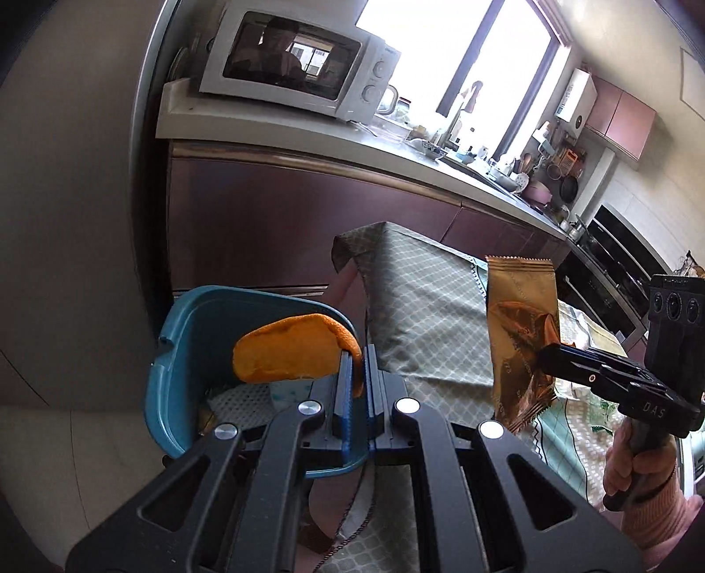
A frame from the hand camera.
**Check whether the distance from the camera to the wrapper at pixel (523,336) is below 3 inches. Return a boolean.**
False

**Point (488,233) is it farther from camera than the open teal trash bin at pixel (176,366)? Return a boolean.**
True

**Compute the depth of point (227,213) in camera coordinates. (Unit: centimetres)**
~43.5 centimetres.

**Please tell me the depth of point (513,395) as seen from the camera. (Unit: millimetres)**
~135 millimetres.

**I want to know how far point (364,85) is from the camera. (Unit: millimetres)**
~520 millimetres.

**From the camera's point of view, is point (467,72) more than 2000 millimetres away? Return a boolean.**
False

